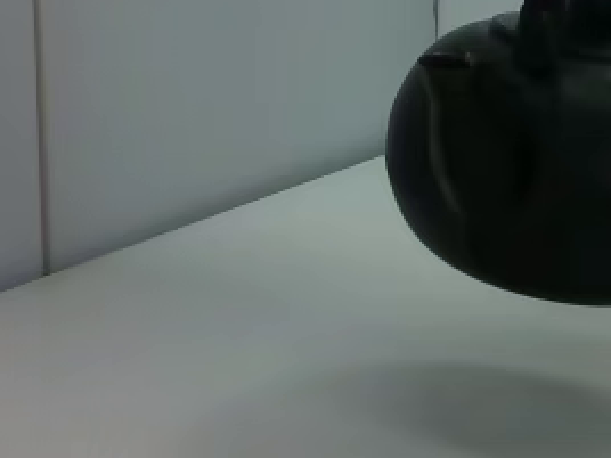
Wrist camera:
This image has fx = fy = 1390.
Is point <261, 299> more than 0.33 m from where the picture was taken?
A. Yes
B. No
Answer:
A
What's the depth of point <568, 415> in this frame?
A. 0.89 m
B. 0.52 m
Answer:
B
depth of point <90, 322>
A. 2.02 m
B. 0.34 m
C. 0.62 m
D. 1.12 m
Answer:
C
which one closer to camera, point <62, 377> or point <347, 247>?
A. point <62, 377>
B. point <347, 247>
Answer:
A
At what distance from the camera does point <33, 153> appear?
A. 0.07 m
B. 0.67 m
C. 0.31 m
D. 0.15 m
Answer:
B
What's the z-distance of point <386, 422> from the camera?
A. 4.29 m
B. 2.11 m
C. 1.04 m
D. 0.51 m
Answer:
D
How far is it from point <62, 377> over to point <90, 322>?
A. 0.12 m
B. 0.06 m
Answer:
B
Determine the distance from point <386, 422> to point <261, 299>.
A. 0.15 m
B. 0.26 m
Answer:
A
